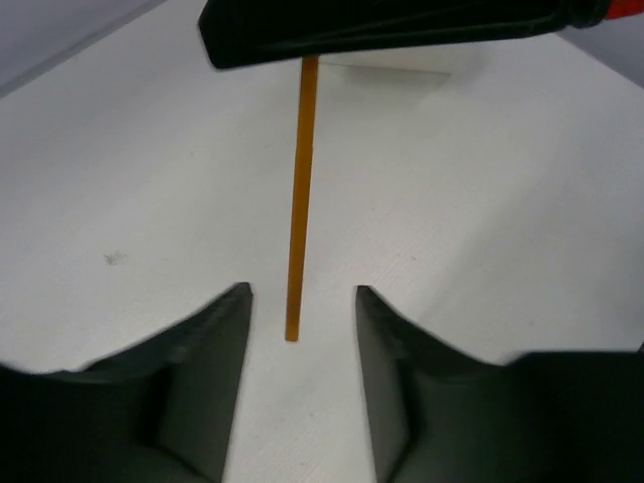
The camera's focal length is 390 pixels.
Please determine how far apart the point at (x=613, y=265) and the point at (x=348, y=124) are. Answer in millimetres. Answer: Best guess: 327 millimetres.
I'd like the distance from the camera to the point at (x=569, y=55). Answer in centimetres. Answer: Its depth is about 52.5 centimetres.
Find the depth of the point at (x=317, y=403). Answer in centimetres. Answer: That's 35.2 centimetres.
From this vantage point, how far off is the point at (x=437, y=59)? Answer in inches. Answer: About 19.3 inches.
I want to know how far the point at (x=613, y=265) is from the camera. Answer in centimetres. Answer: It's 41.4 centimetres away.
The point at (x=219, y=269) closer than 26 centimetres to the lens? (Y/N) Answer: N
